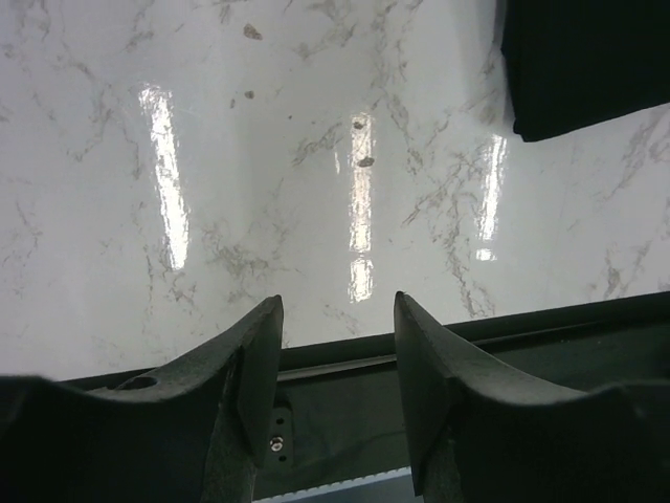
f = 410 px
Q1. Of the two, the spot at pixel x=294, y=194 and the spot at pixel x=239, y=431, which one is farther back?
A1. spot at pixel x=294, y=194

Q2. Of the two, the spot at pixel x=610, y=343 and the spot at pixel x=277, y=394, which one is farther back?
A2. spot at pixel x=610, y=343

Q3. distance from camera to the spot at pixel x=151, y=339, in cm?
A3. 28.7

